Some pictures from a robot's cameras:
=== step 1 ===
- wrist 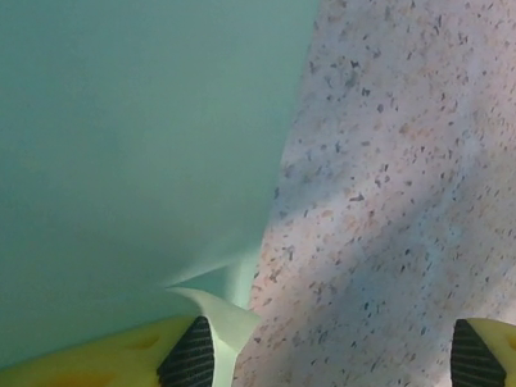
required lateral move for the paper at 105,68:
left
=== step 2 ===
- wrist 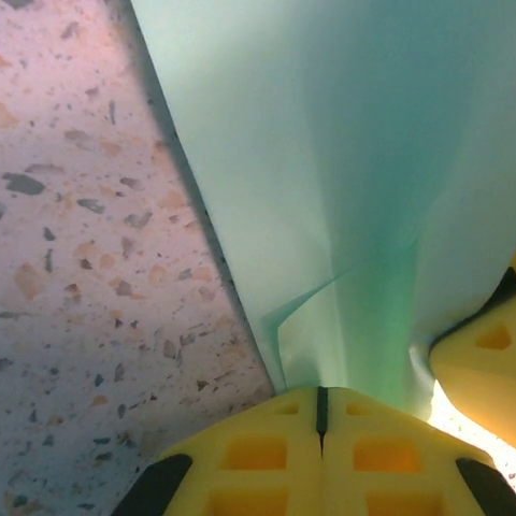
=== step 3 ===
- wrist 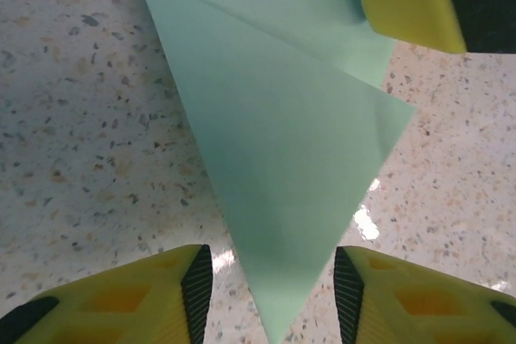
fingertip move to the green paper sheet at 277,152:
right by 0.1 centimeters; up by 0.8 centimeters; forward by 4.5 centimeters
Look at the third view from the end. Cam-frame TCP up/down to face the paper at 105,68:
up
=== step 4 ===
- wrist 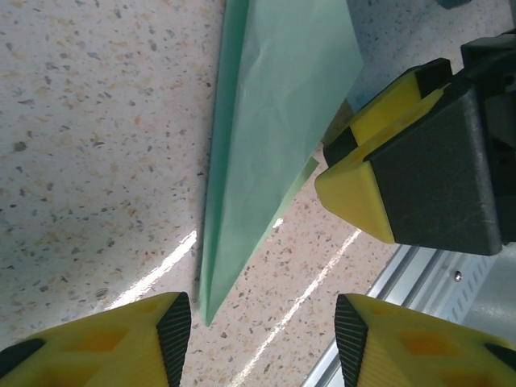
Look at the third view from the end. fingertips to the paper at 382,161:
5.7 centimeters
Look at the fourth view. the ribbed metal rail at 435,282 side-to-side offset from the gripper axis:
right by 14.7 centimeters
